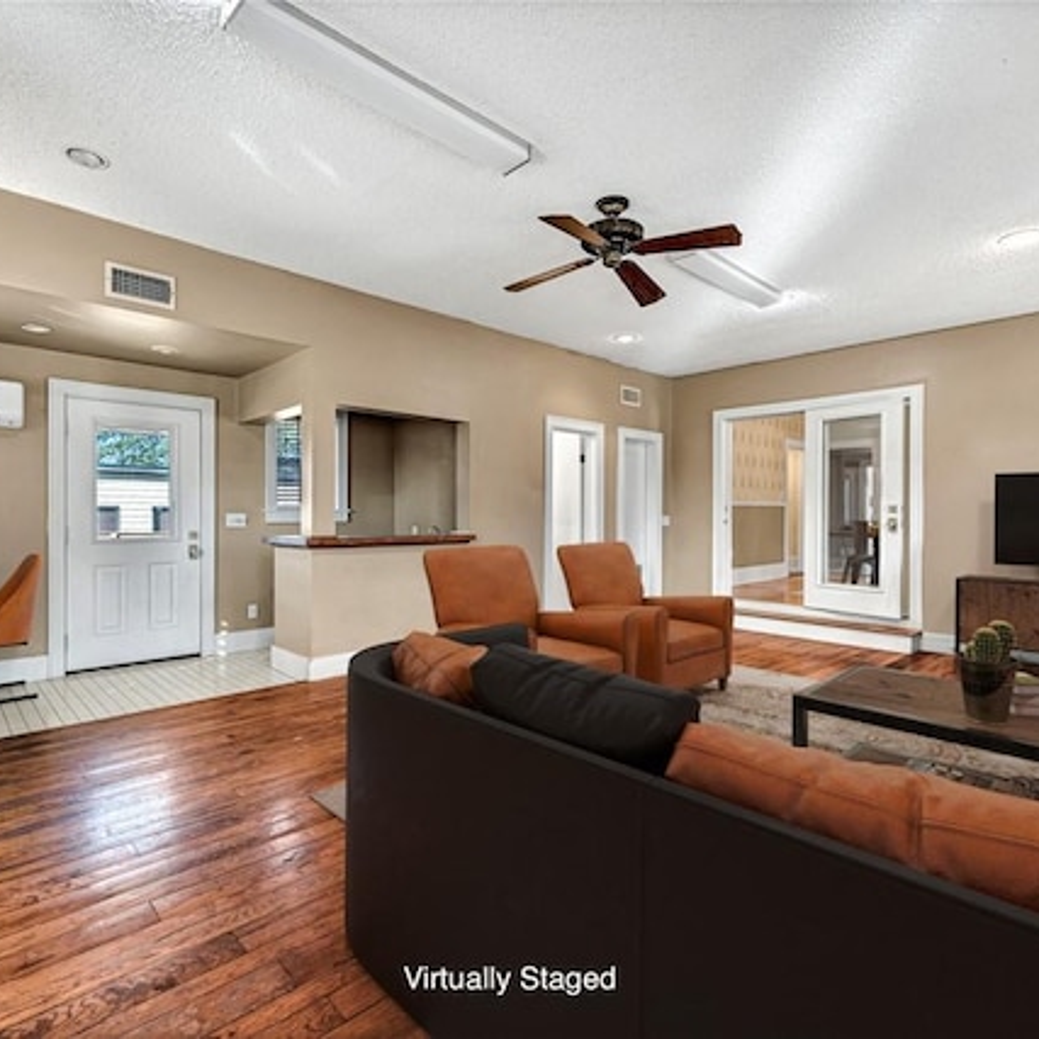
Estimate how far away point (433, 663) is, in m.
1.59
